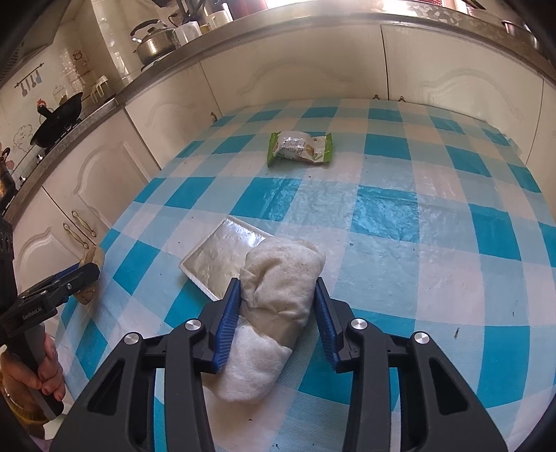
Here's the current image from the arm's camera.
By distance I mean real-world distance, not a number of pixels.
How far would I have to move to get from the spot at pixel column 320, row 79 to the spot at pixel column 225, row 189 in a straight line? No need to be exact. 313 mm
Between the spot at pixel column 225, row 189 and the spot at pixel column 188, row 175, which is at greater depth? The spot at pixel column 188, row 175
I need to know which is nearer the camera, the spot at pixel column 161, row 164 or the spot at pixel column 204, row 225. The spot at pixel column 204, row 225
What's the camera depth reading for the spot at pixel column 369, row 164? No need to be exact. 201 mm
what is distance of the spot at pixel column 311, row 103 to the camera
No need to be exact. 365 mm
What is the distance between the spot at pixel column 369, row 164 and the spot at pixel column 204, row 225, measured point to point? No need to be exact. 179 mm
